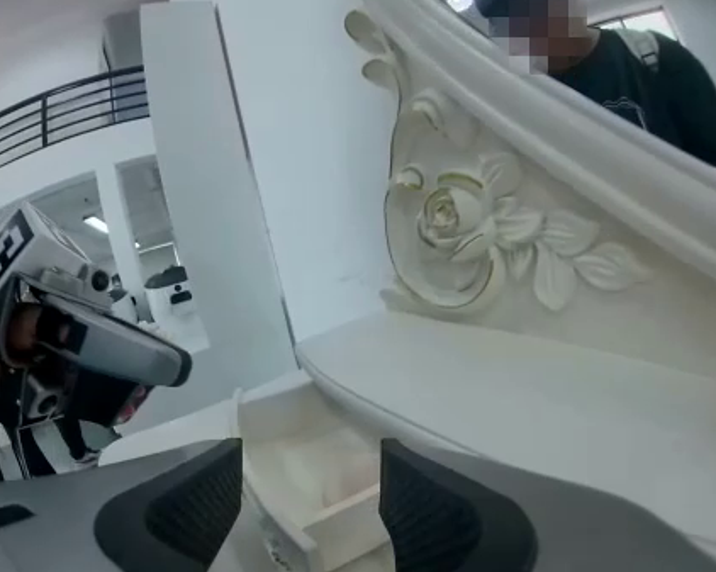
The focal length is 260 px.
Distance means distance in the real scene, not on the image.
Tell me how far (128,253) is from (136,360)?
2846 millimetres

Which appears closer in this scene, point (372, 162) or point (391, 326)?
point (391, 326)

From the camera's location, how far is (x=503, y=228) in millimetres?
184

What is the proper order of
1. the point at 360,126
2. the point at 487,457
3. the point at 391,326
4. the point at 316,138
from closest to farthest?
the point at 487,457 < the point at 391,326 < the point at 360,126 < the point at 316,138

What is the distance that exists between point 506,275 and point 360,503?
0.18 meters

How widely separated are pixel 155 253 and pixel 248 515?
3.41 m

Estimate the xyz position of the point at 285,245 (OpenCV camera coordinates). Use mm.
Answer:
(-181, -107, 636)

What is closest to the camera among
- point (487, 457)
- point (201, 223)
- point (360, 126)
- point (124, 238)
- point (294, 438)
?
point (487, 457)

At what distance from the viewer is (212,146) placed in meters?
0.61

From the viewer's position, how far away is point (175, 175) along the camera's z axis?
1.822 feet

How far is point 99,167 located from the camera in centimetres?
171.9

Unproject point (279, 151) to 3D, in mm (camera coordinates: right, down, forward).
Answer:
(-164, -303, 527)

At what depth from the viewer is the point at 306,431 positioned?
0.734ft

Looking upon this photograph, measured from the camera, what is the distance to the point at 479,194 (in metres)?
0.18

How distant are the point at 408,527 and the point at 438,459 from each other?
27mm

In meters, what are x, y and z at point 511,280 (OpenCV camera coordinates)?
(0.116, -0.006, 0.188)

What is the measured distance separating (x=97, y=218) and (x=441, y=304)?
4007 mm

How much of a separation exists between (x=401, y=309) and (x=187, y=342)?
71.6cm

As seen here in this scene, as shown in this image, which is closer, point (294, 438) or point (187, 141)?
point (294, 438)

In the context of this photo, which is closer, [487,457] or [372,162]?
[487,457]

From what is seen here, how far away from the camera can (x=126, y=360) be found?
0.10 metres

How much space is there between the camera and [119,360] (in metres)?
0.10

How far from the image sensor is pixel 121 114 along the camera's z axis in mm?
1883
